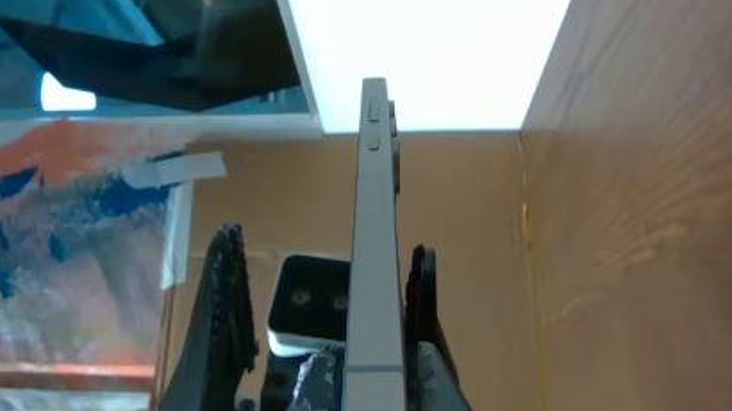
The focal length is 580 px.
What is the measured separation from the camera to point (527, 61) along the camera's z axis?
0.816 meters

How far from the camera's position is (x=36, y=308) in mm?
944

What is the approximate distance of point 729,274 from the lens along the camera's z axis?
1.232 ft

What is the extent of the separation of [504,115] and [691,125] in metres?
0.540

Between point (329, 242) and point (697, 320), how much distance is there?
0.603 m

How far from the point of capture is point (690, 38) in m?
0.420

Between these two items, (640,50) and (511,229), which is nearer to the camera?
(640,50)

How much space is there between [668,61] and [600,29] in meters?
0.164

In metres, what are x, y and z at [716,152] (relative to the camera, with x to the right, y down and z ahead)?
(0.234, -0.035, 0.387)

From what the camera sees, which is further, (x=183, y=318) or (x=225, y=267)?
(x=183, y=318)

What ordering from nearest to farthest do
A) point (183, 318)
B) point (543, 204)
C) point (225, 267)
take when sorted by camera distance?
point (225, 267) < point (543, 204) < point (183, 318)

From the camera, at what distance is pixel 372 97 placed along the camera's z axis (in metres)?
0.153

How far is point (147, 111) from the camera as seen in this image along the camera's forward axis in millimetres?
1024

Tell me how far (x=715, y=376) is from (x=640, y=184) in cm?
17.6

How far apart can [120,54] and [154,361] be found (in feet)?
1.587

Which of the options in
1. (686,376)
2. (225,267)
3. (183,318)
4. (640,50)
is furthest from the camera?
(183,318)

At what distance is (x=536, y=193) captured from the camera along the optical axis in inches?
34.99

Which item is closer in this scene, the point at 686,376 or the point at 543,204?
the point at 686,376

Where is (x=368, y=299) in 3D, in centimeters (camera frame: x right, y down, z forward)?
(0.0, 1.5, 9.2)

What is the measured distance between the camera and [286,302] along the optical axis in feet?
0.825

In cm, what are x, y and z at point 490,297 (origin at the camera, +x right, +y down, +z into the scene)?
(19.2, 14.2, 90.6)

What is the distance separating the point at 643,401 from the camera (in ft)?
1.663

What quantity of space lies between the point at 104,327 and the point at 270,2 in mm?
576
